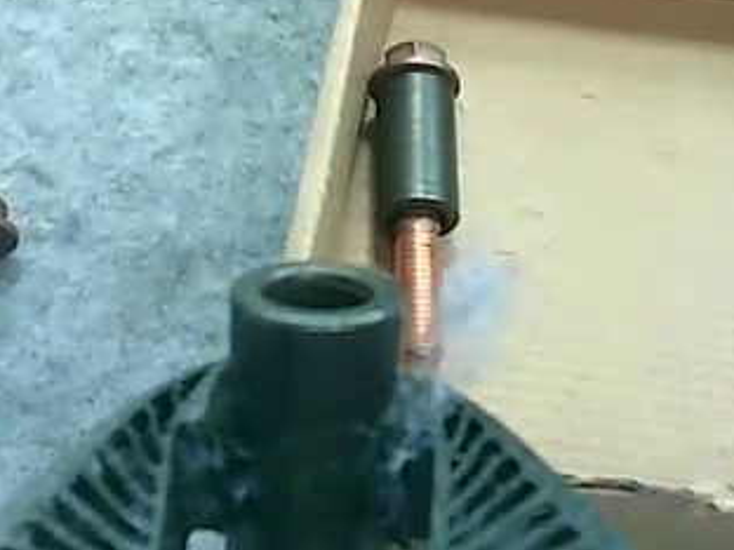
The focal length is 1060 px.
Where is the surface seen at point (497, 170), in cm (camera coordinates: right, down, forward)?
(3.0, -2.4, 24.3)

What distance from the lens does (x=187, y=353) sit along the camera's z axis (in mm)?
218

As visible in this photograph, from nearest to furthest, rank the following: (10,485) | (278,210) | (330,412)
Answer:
1. (330,412)
2. (10,485)
3. (278,210)

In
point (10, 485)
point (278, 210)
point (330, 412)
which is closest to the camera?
point (330, 412)

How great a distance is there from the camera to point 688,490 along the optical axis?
6.26 inches

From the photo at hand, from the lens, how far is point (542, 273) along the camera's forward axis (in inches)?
9.07

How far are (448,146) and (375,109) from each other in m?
0.020

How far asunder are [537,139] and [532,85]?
1.6 cm

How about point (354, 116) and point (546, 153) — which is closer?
point (354, 116)

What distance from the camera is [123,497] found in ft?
0.334

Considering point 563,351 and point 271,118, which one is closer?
point 563,351

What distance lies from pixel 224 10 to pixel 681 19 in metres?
0.117

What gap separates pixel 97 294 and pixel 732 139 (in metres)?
0.150

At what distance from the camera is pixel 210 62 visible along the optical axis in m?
0.255

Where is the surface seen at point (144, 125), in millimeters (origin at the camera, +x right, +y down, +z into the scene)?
(-52, -35, 245)

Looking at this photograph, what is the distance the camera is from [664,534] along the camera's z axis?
17.7cm

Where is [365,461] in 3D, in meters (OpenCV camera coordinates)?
(0.000, 0.019, 0.109)

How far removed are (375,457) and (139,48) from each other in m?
0.173

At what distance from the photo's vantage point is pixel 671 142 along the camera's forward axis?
0.818 feet

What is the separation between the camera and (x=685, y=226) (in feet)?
0.782

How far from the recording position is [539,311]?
22.6 centimetres

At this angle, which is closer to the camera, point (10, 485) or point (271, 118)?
point (10, 485)

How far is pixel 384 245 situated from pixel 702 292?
0.069m
